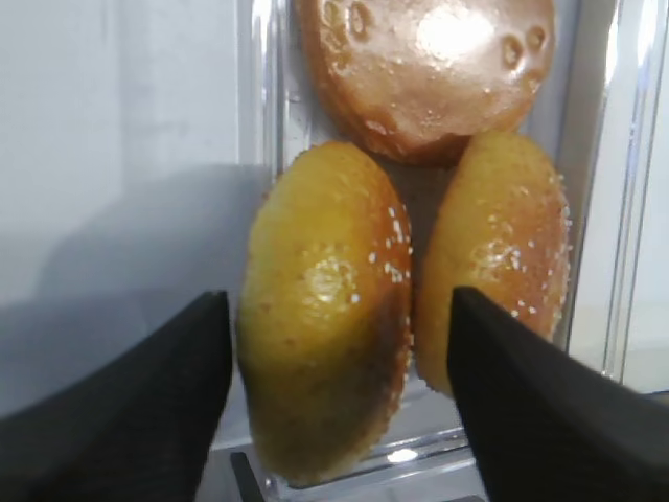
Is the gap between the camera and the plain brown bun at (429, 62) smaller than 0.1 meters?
Nope.
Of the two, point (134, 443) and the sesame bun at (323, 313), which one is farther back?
The sesame bun at (323, 313).
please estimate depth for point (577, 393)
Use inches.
2.9 inches.
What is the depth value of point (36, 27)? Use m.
0.150 meters.
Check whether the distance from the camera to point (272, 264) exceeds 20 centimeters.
Nope.
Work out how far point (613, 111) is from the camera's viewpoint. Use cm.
21.5 centimeters.
